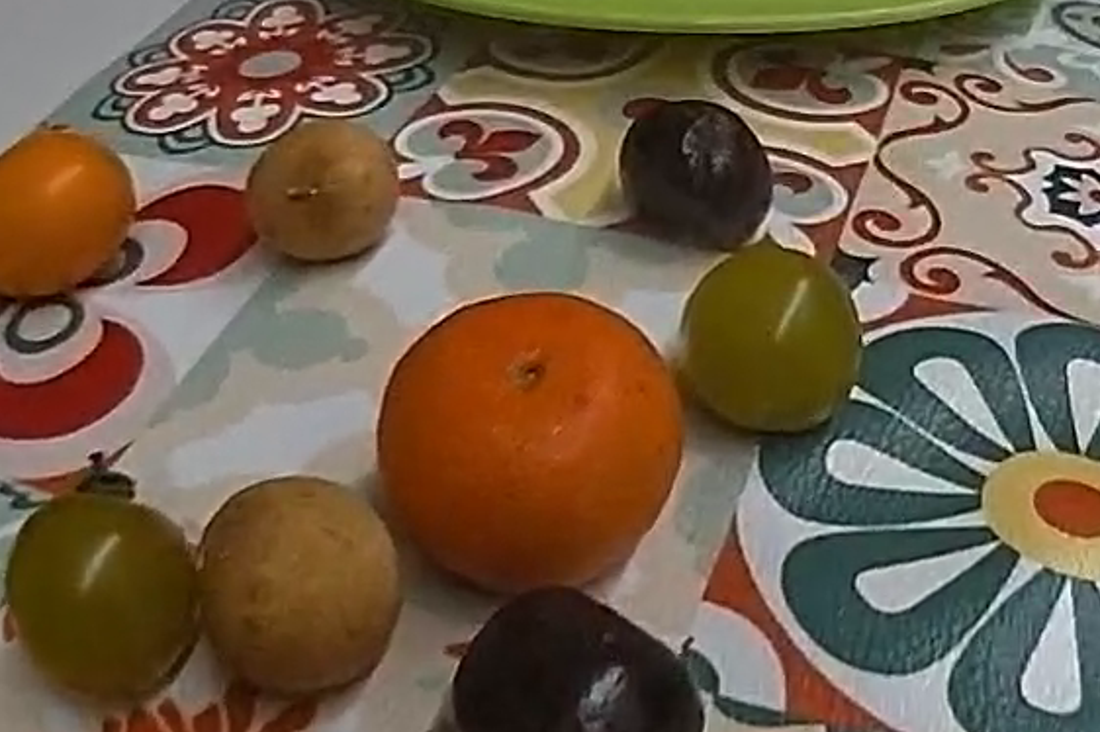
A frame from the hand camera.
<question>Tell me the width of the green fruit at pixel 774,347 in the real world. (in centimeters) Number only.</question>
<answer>2.6</answer>
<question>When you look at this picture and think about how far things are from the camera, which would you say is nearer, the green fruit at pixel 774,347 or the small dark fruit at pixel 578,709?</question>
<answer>small dark fruit</answer>
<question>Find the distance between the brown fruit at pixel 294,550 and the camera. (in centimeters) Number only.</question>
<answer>14.3</answer>
